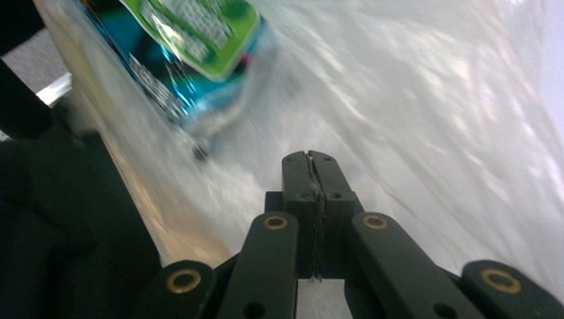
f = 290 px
**The surface at [504, 271] or the surface at [152, 250]: which one is nearer the camera?**
The surface at [504, 271]

**What distance separates the surface at [99, 201] from the camera?**
~0.231m

**Work out how far the surface at [152, 250] is from the surface at [256, 251].**
~0.187m

**Between the surface at [310, 247] and the surface at [504, 271], how far is it?**
~0.042m

